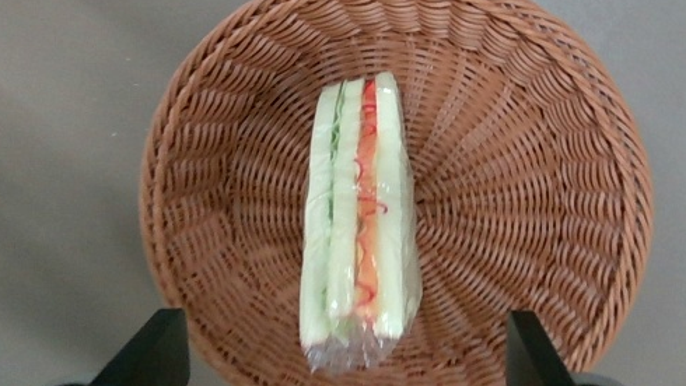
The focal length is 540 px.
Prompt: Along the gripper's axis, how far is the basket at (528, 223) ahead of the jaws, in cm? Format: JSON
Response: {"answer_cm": 17.9}

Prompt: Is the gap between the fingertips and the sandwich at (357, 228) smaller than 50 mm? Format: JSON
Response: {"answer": false}

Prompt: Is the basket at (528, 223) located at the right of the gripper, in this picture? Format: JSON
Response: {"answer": true}

